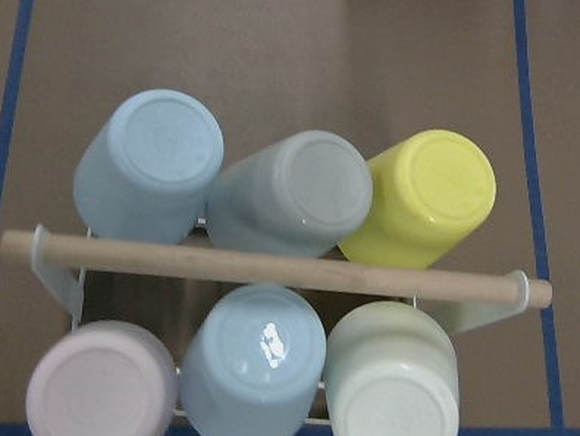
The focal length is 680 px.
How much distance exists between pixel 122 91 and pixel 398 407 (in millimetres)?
312

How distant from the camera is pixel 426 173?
1.119 ft

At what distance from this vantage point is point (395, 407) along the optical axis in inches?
12.02

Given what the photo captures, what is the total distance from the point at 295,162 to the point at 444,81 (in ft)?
0.842

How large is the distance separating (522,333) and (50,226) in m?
0.343

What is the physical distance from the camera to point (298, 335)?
31.2 cm

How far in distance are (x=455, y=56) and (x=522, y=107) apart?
68 millimetres

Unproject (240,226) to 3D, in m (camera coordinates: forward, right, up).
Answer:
(0.359, -0.026, -0.005)

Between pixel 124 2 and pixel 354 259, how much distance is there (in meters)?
0.282

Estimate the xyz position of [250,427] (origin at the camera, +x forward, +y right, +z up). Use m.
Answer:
(0.319, -0.018, -0.097)

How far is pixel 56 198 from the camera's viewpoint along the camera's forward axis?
1.536 ft

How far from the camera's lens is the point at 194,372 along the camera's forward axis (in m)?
0.315

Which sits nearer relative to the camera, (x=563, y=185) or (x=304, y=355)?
(x=304, y=355)

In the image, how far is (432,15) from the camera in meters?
0.557

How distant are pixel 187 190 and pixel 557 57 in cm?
38.5

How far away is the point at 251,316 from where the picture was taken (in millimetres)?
314

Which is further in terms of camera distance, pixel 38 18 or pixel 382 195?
pixel 38 18

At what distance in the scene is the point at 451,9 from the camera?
561 mm

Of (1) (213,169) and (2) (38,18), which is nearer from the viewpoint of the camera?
(1) (213,169)

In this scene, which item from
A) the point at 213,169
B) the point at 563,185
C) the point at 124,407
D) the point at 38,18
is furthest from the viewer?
the point at 563,185

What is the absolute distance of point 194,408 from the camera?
1.076 feet

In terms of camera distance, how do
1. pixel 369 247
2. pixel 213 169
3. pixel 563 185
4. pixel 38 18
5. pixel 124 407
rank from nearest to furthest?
pixel 124 407, pixel 213 169, pixel 369 247, pixel 38 18, pixel 563 185

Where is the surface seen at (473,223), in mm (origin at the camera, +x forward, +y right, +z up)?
(344, 93, -3)
